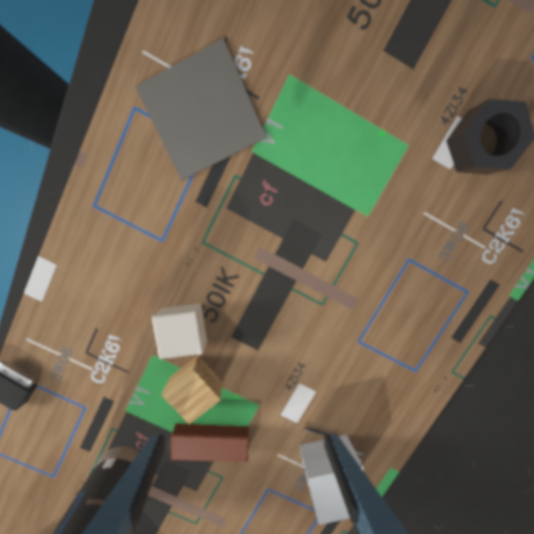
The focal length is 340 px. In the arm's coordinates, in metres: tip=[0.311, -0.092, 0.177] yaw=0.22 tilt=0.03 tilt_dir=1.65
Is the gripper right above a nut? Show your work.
Nut: pixel (506, 133)
Going straight down, the gripper lands at: (243, 349)
Gap right in the picture ≈ 0.168 m
Gap up in the picture ≈ 0.148 m
Picture right, in the arm's axes = (cos(yaw), sin(yaw)) = (cos(0.22), sin(0.22)) = (0.976, 0.218)
Picture up, in the arm's axes = (-sin(yaw), cos(yaw)) = (-0.218, 0.976)
Move = gap right * picture right + gap up * picture up = 0.168 * (0.976, 0.218) + 0.148 * (-0.218, 0.976) = (0.132, 0.181) m
New position = tip + move = (0.311, -0.092) + (0.132, 0.181) = (0.443, 0.089) m
Distance to move = sqrt(0.132^2 + 0.181^2) = 0.224 m
Lined up (within 0.02 m)? 0.224 >= 0.02, so no
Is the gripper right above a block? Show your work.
Block: pixel (179, 330)
Going straight down, the gripper lands at: (243, 349)
Gap right in the picture ≈ -0.042 m
Gap up in the picture ≈ 0.024 m
Picture right, in the arm's axes = (cos(yaw), sin(yaw)) = (cos(0.22), sin(0.22)) = (0.976, 0.218)
Picture up, in the arm's axes = (-sin(yaw), cos(yaw)) = (-0.218, 0.976)
Move = gap right * picture right + gap up * picture up = -0.042 * (0.976, 0.218) + 0.024 * (-0.218, 0.976) = (-0.046, 0.014) m
New position = tip + move = (0.311, -0.092) + (-0.046, 0.014) = (0.265, -0.078) m
Distance to move = sqrt((-0.046)^2 + 0.014^2) = 0.048 m
Lined up (within 0.02 m)? 0.048 >= 0.02, so no
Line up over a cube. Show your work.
Cube: pixel (193, 390)
Going straight down, the gripper lands at: (243, 349)
Gap right in the picture ≈ -0.034 m
Gap up in the picture ≈ -0.019 m
Picture right, in the arm's axes = (cos(yaw), sin(yaw)) = (cos(0.22), sin(0.22)) = (0.976, 0.218)
Picture up, in the arm's axes = (-sin(yaw), cos(yaw)) = (-0.218, 0.976)
Move = gap right * picture right + gap up * picture up = -0.034 * (0.976, 0.218) + (-0.019) * (-0.218, 0.976) = (-0.029, -0.026) m
New position = tip + move = (0.311, -0.092) + (-0.029, -0.026) = (0.282, -0.118) m
Distance to move = sqrt((-0.029)^2 + (-0.026)^2) = 0.039 m
Lined up already (within 0.02 m)? 0.039 >= 0.02, so no
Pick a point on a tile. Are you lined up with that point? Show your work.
Tile: pixel (201, 110)
Going straight down, the gripper lands at: (243, 349)
Gap right in the picture ≈ -0.027 m
Gap up in the picture ≈ 0.164 m
Picture right, in the arm's axes = (cos(yaw), sin(yaw)) = (cos(0.22), sin(0.22)) = (0.976, 0.218)
Picture up, in the arm's axes = (-sin(yaw), cos(yaw)) = (-0.218, 0.976)
Move = gap right * picture right + gap up * picture up = -0.027 * (0.976, 0.218) + 0.164 * (-0.218, 0.976) = (-0.062, 0.154) m
New position = tip + move = (0.311, -0.092) + (-0.062, 0.154) = (0.249, 0.062) m
Distance to move = sqrt((-0.062)^2 + 0.154^2) = 0.166 m
Lined up (within 0.02 m)? 0.166 >= 0.02, so no
